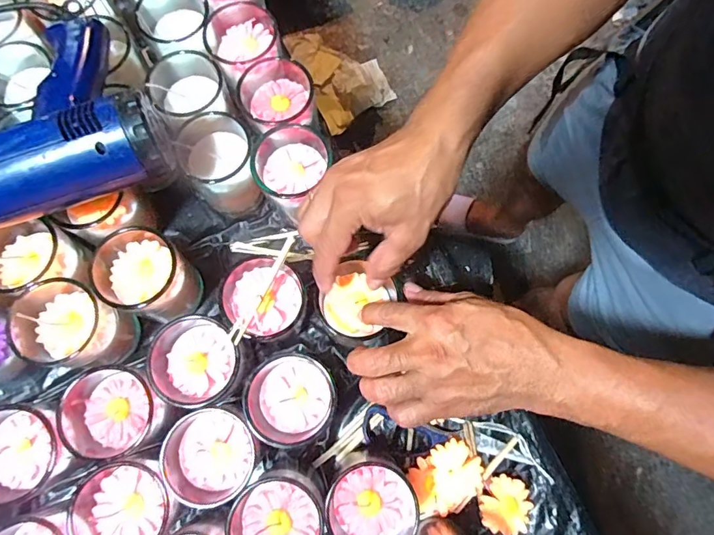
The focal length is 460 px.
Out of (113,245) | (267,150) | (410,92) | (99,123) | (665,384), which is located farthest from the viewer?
(410,92)

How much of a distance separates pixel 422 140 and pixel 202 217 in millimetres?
280

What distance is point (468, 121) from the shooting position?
1.068 ft

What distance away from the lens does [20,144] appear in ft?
1.112

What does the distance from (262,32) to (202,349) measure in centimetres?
32.4

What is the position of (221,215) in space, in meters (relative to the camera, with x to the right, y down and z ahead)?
(-0.147, -0.057, 0.501)

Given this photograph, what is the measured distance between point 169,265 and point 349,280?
0.158 m

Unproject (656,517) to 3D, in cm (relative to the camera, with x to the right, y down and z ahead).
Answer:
(74.1, 61.8, 113.9)

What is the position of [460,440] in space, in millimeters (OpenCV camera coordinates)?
(97, 162, 431)

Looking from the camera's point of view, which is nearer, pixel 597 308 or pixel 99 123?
pixel 99 123

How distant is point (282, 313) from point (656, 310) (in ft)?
1.320

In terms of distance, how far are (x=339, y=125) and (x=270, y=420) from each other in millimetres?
1043

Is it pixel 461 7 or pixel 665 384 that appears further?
pixel 461 7

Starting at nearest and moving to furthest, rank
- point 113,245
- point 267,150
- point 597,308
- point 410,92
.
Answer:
1. point 113,245
2. point 267,150
3. point 597,308
4. point 410,92

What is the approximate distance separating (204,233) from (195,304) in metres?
0.080

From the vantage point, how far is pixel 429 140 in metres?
0.322

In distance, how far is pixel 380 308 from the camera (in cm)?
37.4

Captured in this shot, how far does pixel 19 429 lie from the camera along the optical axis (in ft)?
1.208

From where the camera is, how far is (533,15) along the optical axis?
1.051 ft

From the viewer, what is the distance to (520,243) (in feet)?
4.109

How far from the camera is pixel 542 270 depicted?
1.237m

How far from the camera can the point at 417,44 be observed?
1389 millimetres

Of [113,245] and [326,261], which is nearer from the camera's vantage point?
[326,261]
